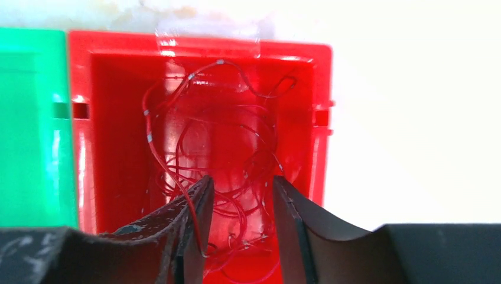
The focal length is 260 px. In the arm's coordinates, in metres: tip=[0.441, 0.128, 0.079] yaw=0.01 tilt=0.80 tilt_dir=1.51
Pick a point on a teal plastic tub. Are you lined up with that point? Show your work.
Teal plastic tub: at (37, 162)
Where the gripper would land if it went straight down: (240, 165)
Error right in the image ≈ -0.151 m
Error up in the image ≈ 0.003 m
Image right, in the arm's axes = (cos(yaw), sin(yaw)) = (cos(0.01), sin(0.01)) = (1.000, 0.010)
Image up, in the arm's axes = (-sin(yaw), cos(yaw)) = (-0.010, 1.000)
Move = error right * image right + error up * image up = -0.151 * (1.000, 0.010) + 0.003 * (-0.010, 1.000) = (-0.151, 0.001) m
New position = tip + move = (0.441, 0.128) + (-0.151, 0.001) = (0.290, 0.129) m
Distance to move = sqrt((-0.151)^2 + 0.001^2) = 0.151 m
Lined up (within 0.02 m)? 0.151 >= 0.02, so no
